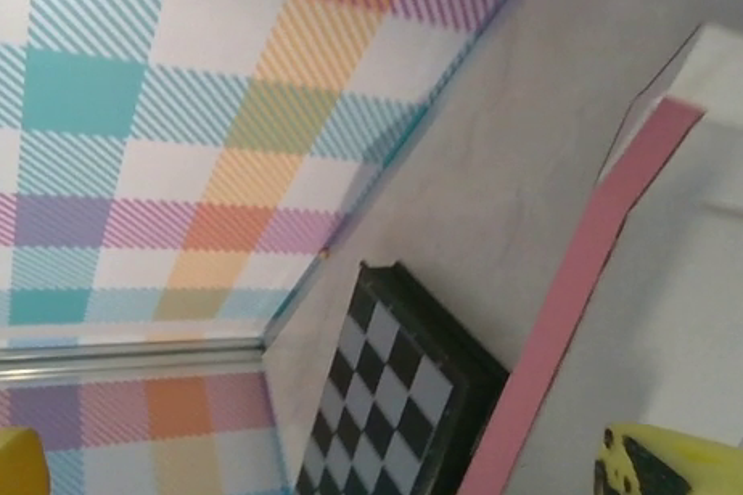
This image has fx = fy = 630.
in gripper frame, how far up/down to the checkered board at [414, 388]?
down by 281 mm

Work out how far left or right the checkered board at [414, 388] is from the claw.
right by 84 mm

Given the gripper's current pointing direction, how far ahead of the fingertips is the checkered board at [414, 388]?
339 mm

